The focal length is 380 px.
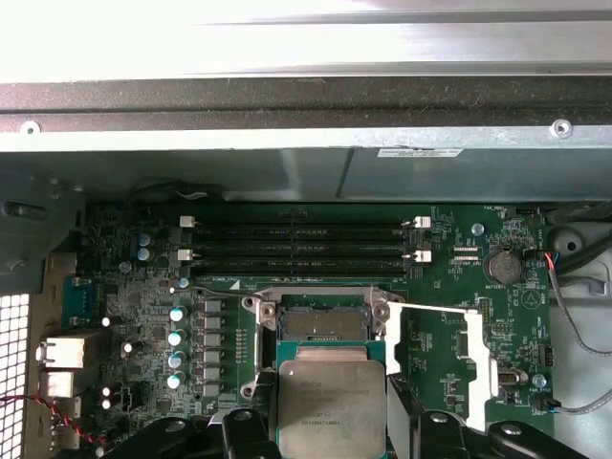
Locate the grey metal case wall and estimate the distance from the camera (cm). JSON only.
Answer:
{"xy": [288, 106], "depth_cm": 9.7}

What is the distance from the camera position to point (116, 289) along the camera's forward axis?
0.245 m

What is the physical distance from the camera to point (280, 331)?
0.237m

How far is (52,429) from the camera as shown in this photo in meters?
0.222

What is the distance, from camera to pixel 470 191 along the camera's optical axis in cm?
21.3

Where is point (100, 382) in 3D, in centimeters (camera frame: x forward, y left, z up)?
(23.9, 13.0, -9.4)

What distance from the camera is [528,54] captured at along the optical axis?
0.270 metres

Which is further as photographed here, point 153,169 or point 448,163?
point 153,169

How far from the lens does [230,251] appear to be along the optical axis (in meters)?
0.244

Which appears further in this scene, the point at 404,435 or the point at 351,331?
the point at 351,331

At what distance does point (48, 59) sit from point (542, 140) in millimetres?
329

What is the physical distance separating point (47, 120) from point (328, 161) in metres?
0.095

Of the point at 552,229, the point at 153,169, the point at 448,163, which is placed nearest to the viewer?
the point at 448,163

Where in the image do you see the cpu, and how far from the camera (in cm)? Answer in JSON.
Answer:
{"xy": [330, 403], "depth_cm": 15.0}

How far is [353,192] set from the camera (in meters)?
0.221

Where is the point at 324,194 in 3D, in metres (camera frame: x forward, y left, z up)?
(0.222, -0.011, 0.023)

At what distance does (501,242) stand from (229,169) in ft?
0.577

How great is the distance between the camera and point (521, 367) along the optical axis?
0.771 ft

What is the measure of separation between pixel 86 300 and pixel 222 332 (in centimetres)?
9.0
